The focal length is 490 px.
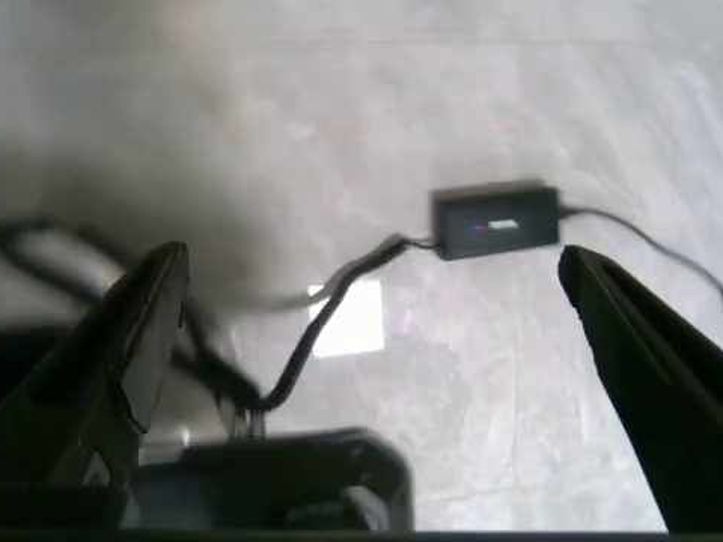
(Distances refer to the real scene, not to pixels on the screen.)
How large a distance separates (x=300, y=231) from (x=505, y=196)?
0.321 metres

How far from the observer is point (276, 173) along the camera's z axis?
71.9cm

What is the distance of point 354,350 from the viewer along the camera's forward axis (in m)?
0.788

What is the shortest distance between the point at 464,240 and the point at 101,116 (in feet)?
1.820

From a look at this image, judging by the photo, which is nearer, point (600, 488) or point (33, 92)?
point (33, 92)

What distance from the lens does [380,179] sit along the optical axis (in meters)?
0.746

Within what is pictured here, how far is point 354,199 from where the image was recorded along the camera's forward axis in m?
0.744

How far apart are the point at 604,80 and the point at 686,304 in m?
0.437

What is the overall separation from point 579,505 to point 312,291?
0.655m

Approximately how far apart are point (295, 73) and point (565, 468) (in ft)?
2.702

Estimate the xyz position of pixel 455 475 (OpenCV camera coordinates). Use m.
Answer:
(0.164, 0.359, 0.874)

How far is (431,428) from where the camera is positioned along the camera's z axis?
2.765 feet

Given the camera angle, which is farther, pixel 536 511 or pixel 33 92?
pixel 536 511

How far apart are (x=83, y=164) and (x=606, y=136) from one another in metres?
0.804

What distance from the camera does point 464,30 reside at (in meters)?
0.745

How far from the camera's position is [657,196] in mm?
862

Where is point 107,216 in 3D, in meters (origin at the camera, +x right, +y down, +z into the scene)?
(-0.363, -0.078, 0.687)

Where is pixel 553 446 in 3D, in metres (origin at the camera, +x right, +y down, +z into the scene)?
(0.343, 0.315, 0.898)

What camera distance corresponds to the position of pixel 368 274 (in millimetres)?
770

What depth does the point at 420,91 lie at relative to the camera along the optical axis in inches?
29.26

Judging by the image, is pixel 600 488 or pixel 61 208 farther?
pixel 600 488
